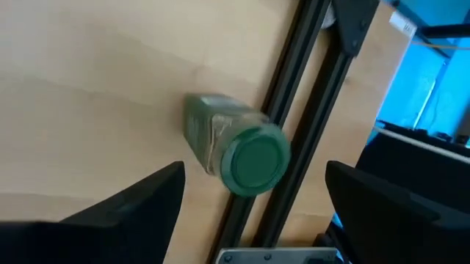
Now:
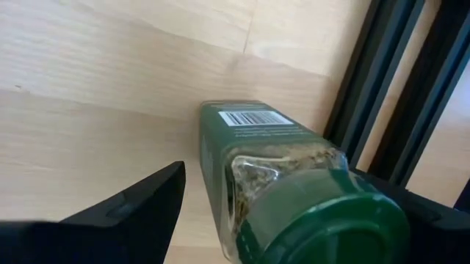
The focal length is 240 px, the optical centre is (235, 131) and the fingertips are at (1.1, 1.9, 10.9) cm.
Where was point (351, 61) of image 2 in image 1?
[273, 78]
